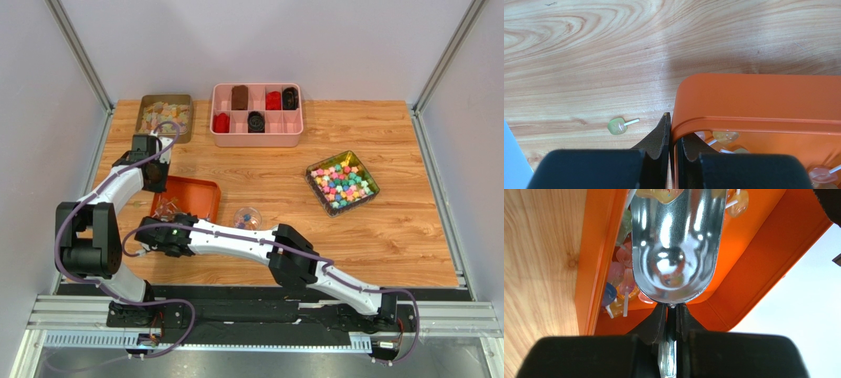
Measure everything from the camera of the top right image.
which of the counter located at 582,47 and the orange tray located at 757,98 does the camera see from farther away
the counter
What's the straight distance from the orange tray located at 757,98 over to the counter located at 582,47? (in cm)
18.1 centimeters
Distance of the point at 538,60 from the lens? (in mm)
198 millimeters
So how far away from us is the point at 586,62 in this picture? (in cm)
19.2 centimeters
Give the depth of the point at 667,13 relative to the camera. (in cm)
16.6 centimeters
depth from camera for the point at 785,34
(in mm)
161 millimeters
